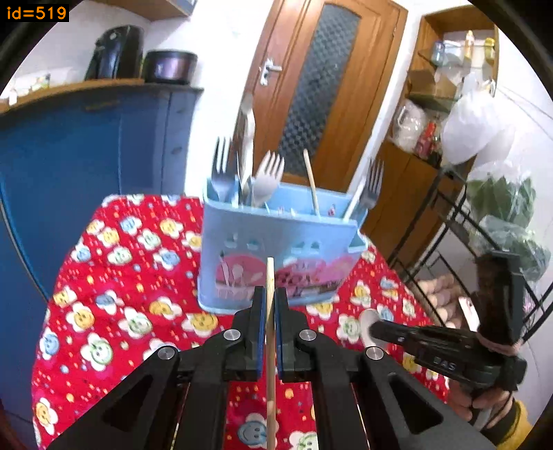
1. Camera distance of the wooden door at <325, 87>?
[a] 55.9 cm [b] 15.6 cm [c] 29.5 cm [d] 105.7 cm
d
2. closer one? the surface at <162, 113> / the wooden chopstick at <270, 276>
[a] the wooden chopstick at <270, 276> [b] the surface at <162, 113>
a
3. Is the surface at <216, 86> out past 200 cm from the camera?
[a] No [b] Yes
a
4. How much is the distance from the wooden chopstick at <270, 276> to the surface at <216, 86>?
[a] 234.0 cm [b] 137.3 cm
b
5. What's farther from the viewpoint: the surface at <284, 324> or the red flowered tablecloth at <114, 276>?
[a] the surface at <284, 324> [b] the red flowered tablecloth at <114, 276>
b
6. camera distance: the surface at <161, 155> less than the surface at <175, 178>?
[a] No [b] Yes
b
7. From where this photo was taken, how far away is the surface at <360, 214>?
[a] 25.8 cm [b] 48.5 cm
a
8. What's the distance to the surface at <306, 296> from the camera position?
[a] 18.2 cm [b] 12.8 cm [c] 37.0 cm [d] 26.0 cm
d
